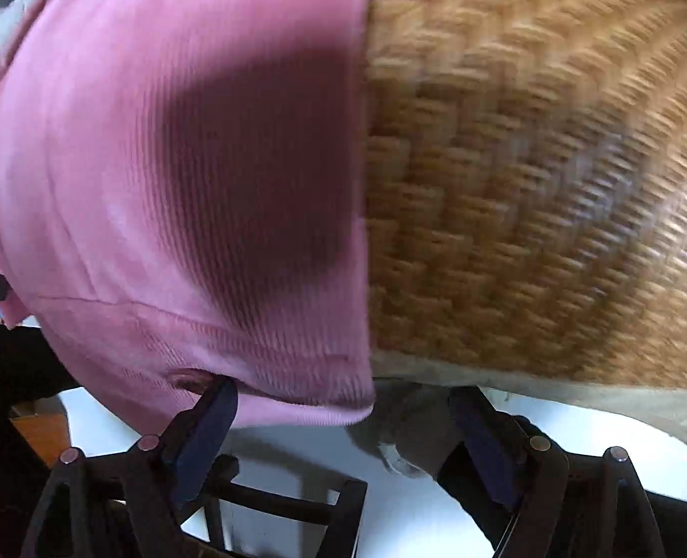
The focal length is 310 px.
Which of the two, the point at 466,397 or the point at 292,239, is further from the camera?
the point at 466,397

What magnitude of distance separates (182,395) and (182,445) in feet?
0.167

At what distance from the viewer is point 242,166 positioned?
62 millimetres

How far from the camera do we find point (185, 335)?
0.091 metres

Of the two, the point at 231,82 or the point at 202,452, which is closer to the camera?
the point at 231,82

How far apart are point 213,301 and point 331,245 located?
0.127 ft

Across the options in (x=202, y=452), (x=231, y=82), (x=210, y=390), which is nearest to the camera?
(x=231, y=82)

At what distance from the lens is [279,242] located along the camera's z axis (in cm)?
7.0

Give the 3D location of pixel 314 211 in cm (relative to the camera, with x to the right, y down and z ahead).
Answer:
(-0.6, -1.4, 6.5)

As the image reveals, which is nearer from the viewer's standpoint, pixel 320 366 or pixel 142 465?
pixel 142 465

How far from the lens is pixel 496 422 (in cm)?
7.7

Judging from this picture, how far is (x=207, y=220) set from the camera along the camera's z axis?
0.226ft

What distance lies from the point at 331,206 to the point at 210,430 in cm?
7.7

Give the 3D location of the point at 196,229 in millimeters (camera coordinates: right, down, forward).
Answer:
(-37, -12, 71)

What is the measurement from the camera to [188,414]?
0.081m

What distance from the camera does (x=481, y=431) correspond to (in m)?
0.076

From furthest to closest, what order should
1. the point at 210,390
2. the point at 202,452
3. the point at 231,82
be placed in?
the point at 210,390, the point at 202,452, the point at 231,82

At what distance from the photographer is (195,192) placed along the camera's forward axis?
0.216ft

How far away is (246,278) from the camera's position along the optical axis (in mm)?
75

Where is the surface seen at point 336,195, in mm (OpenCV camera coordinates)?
(-1, -17, 63)

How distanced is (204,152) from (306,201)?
2.7 cm

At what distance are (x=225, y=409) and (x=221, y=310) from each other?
0.041 metres
